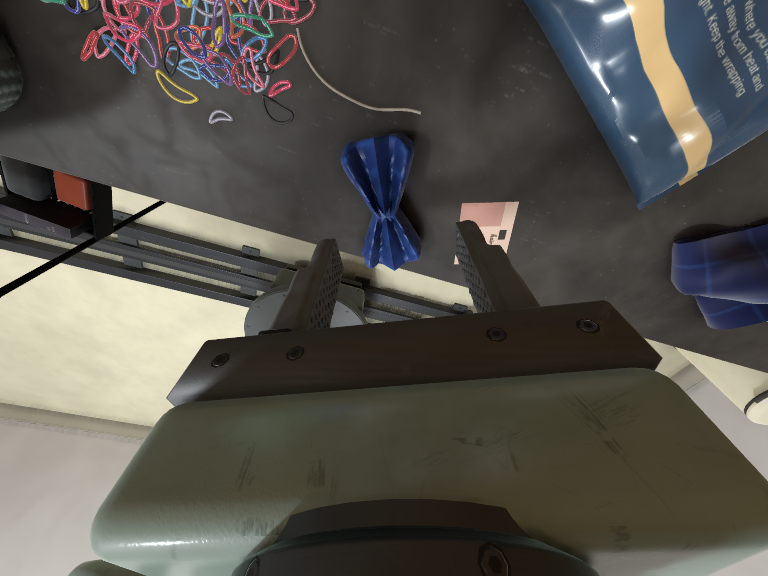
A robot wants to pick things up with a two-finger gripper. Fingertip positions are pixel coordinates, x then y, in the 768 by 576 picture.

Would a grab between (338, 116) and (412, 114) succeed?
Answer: No

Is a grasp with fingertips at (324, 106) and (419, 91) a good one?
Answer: No

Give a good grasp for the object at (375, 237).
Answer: [[356, 208], [418, 200]]

